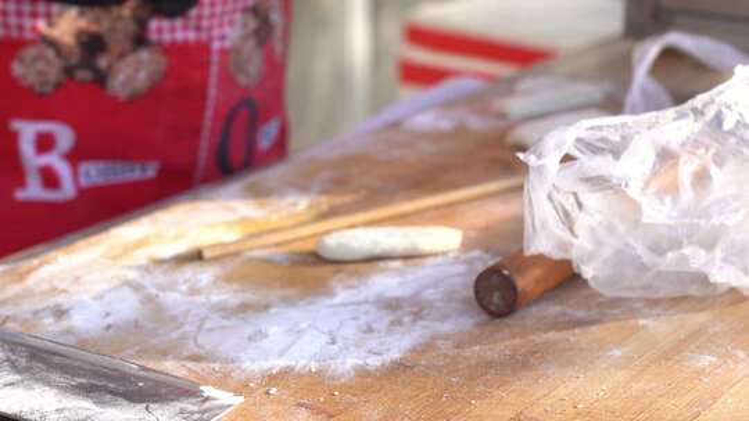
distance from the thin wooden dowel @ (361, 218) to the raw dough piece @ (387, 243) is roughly 9cm
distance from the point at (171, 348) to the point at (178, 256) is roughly 18cm
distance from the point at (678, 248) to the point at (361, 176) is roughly 41cm
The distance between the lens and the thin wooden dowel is 180cm.
